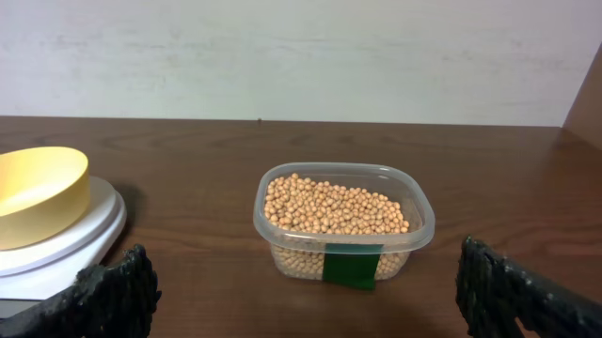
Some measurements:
What is the Euclidean distance from the gripper fingertips to the white scale at (40, 267), in mm?

Approx. 289 millimetres.

how far left or right do the fingers have to go to be in line with the yellow bowl at (44, 183)
I need it in mm.

Left by 276 millimetres.

